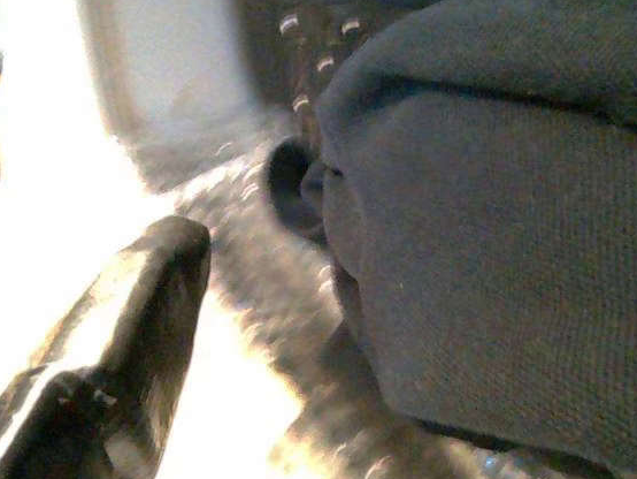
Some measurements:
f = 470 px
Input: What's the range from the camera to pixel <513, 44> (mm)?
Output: 66 mm, roughly.
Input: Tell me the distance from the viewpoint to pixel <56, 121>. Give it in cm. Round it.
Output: Its depth is about 23 cm.
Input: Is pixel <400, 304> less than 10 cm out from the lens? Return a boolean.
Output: true
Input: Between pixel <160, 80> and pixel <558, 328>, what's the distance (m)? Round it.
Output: 0.22 m
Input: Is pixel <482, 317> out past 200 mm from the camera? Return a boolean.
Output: false
